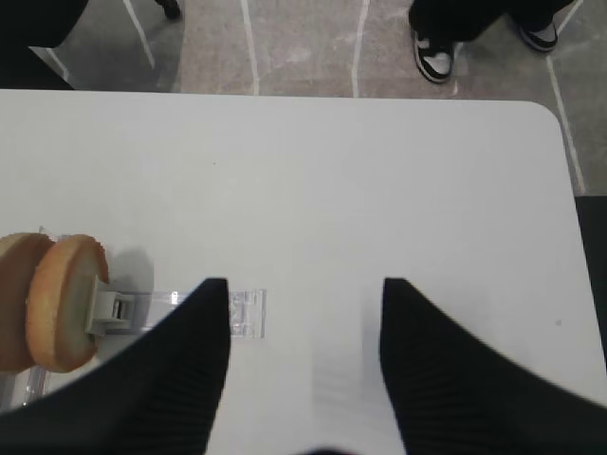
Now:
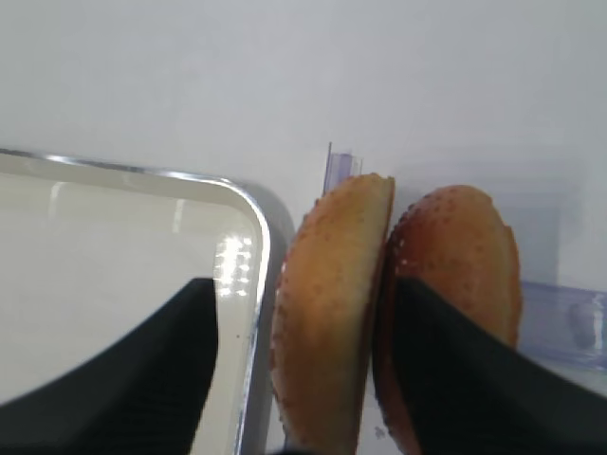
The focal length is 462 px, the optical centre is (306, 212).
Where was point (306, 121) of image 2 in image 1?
[45, 220]
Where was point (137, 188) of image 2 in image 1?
out of view
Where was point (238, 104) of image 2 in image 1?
[5, 215]
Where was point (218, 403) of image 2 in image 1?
out of view
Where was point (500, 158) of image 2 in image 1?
[151, 229]
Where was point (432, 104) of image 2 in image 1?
[116, 204]
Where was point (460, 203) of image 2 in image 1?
[65, 240]
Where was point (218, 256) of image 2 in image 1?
out of view
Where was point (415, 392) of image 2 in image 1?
on the gripper
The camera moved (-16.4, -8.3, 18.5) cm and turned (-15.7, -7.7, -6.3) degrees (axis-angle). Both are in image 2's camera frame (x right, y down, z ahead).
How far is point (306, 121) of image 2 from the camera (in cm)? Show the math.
Same point in image 1: (45, 220)
Lens distortion: small
Without the rotation = (45, 220) rotated by (15.7, 7.7, 6.3) degrees = (121, 69)
Disparity in x = 121 - 306 = -185 px
Pixels from centre = 121 - 306 = -185 px
Depth = (focal length × move right - pixels from centre × move ahead) / disparity = (462 × (-16.4) - (-185) × 18.5) / (-185) = (-7576.8 - (-3422.5)) / (-185) = -4154.3 / (-185) = 22.5 cm
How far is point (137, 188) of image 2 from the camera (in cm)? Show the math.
Same point in image 1: out of view, so can't triangulate
Depth ≈ 22.6 cm
